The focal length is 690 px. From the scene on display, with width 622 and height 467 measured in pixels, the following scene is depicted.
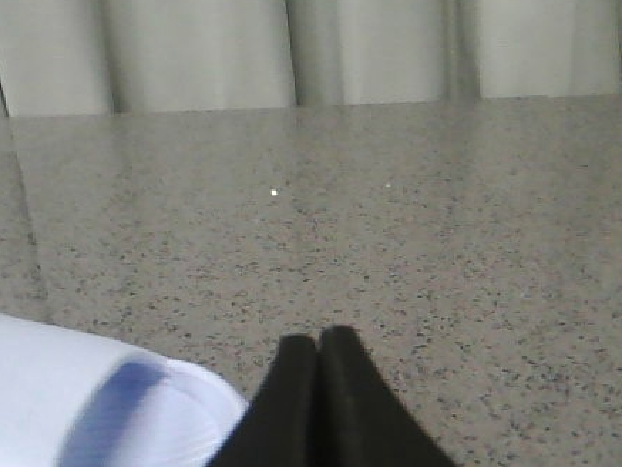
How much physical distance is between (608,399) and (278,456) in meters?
0.208

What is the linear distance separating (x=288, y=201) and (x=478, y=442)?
225mm

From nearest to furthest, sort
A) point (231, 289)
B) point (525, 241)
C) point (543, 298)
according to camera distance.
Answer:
1. point (543, 298)
2. point (231, 289)
3. point (525, 241)

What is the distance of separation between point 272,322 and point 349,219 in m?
0.112

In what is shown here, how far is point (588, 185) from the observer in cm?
42.9

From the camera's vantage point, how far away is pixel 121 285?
1.140 feet

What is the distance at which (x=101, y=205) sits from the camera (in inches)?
17.41

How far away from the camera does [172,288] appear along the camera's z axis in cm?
34.2

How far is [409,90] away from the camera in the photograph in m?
0.638

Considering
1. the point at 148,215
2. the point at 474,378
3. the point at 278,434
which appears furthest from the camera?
the point at 148,215

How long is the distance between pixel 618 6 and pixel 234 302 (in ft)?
1.598

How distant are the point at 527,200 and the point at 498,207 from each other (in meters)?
0.020

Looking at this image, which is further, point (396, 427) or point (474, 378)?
point (474, 378)

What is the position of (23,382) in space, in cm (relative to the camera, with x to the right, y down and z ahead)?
(-8.2, 4.2, 20.5)

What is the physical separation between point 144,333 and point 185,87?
383 millimetres

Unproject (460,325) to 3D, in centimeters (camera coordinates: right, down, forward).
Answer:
(6.4, 3.9, 30.0)

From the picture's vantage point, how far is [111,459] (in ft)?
0.714

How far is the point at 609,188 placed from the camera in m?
0.423

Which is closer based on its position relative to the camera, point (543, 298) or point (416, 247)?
point (543, 298)

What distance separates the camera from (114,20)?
618 mm

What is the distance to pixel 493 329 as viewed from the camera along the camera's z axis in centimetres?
29.5

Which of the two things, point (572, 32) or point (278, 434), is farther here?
point (572, 32)

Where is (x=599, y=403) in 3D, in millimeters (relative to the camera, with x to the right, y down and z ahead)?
(102, 60, 250)
